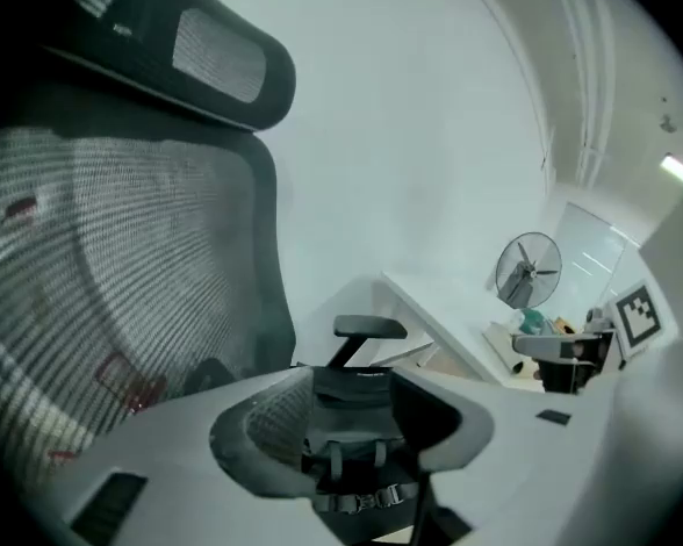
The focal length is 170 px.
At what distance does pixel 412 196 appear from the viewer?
552mm

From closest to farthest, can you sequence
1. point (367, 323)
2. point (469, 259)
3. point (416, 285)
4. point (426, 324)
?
point (426, 324) < point (367, 323) < point (416, 285) < point (469, 259)

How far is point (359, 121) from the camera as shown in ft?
1.196

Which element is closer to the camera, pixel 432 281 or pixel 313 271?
pixel 313 271

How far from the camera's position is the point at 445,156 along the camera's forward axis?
515 mm

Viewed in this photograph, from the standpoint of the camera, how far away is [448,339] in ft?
1.190

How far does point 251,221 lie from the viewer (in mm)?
300

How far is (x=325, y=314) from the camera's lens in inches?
25.64

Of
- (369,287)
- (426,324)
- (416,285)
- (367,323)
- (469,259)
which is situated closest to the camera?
(426,324)

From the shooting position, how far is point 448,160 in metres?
0.531

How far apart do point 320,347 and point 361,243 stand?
0.494m

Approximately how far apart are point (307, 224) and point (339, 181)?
0.143 m

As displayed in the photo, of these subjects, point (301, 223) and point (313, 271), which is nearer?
point (301, 223)

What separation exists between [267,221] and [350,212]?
0.241 meters

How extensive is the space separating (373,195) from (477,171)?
0.606 meters

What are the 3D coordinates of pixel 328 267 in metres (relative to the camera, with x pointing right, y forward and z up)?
(-0.043, 0.556, 0.017)

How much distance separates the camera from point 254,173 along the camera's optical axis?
27.5 cm

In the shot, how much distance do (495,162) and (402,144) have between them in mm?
683

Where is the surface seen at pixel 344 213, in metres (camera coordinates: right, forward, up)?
(0.007, 0.486, 0.171)

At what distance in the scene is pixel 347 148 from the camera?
394 millimetres

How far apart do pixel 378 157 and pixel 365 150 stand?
0.046m

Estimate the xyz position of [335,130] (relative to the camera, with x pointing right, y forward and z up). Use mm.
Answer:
(-19, 360, 345)

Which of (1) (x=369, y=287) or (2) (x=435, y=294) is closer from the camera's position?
(2) (x=435, y=294)
